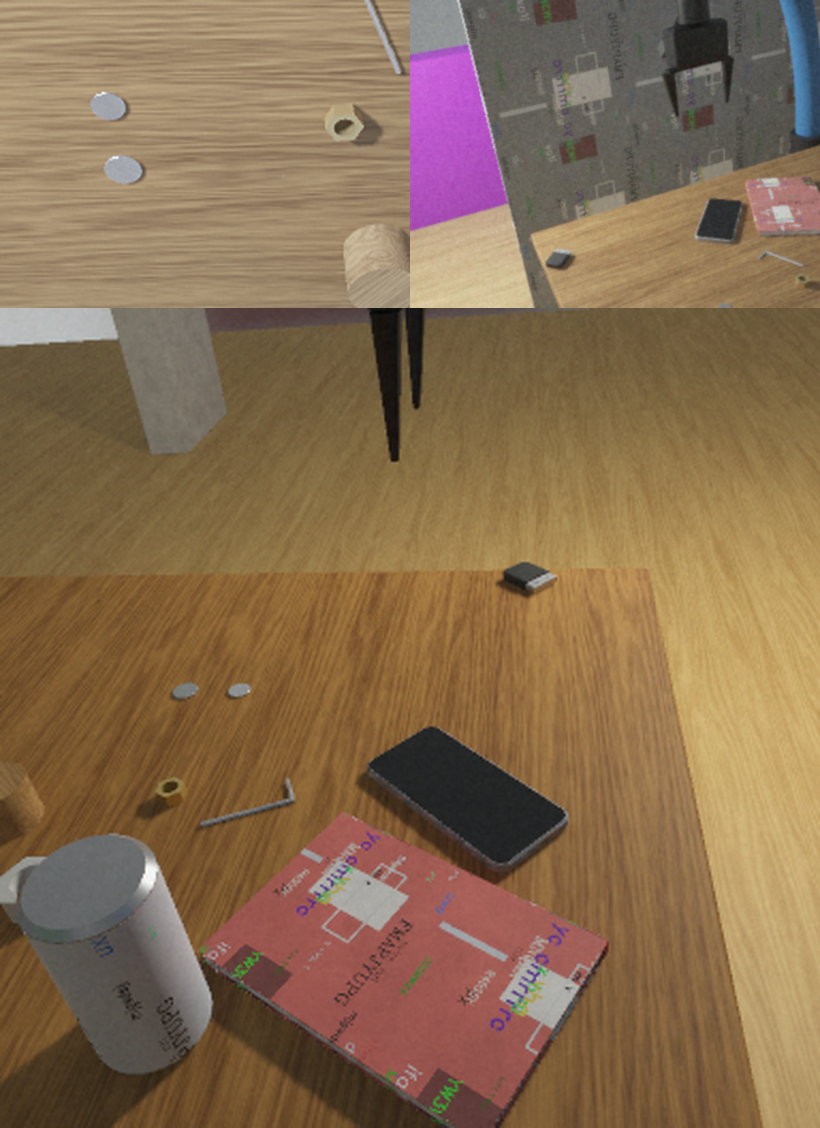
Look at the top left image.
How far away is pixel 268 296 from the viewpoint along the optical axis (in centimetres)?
54.3

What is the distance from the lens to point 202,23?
38.8cm

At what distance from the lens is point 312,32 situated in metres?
0.387

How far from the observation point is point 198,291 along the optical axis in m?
0.543
